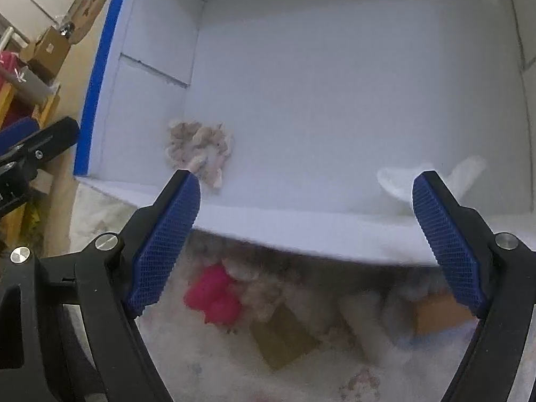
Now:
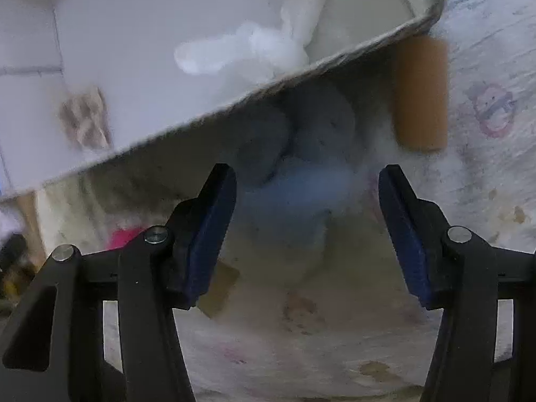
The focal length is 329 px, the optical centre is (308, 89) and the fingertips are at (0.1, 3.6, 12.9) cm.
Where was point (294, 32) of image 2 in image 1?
[458, 188]
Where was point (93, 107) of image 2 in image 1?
[221, 147]
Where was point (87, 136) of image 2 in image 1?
[199, 166]
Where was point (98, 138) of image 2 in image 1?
[211, 175]
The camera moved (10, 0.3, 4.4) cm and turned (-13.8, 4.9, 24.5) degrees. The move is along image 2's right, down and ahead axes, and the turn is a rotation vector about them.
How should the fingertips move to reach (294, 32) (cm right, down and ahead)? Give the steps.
Same point in image 1: (458, 188)
Lens distortion: too large to triangulate
Depth: about 17.3 cm
Right of the camera = (x - centre x) * depth / focal length = (294 - 308) * 17.3 / 329 = -0.7 cm
Down from the camera = (y - centre y) * depth / focal length = (32 - 89) * 17.3 / 329 = -3.0 cm
Offset = (right, down, depth) - fingertips = (-0.7, -3.0, 17.3) - (0.1, 3.6, 12.9) = (-0.8, -6.6, 4.4) cm
Between the fingers? no
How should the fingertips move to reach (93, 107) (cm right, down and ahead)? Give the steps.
Same point in image 1: (221, 147)
Lens distortion: too large to triangulate
Depth: about 24.6 cm
Right of the camera: about -19.1 cm
Down from the camera: about 1.6 cm
Offset = (right, down, depth) - fingertips = (-19.1, 1.6, 24.6) - (0.1, 3.6, 12.9) = (-19.2, -2.0, 11.7) cm
Between the fingers? no
